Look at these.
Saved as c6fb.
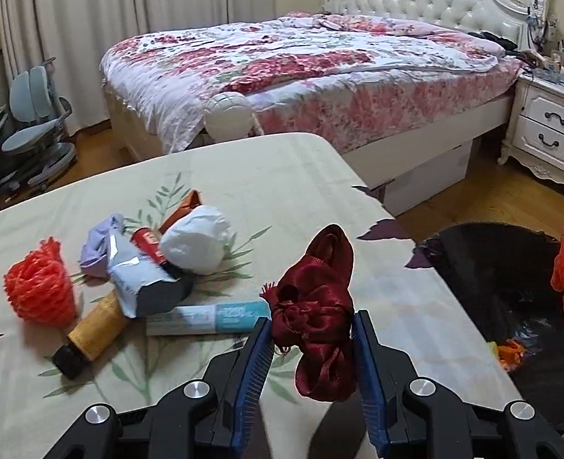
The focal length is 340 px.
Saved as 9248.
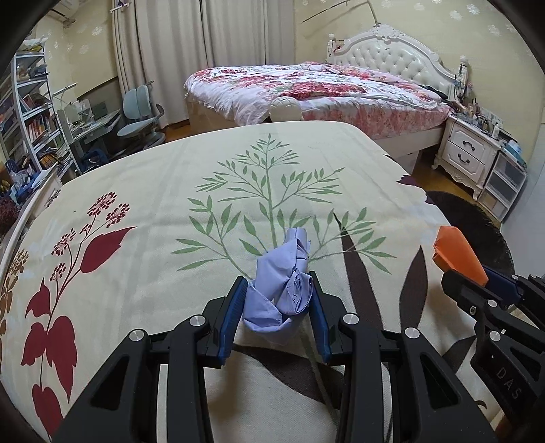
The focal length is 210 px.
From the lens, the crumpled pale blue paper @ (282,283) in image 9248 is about 106 mm away.
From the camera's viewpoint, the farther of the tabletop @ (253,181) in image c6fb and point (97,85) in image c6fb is point (97,85) in image c6fb.
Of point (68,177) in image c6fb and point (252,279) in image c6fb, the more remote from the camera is point (68,177) in image c6fb.
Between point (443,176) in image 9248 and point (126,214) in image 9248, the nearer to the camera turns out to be point (126,214) in image 9248.
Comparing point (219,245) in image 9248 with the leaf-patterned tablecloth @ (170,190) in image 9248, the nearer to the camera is point (219,245) in image 9248.
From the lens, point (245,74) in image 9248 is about 1168 mm away.
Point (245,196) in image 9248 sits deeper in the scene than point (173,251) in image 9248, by 44 mm.
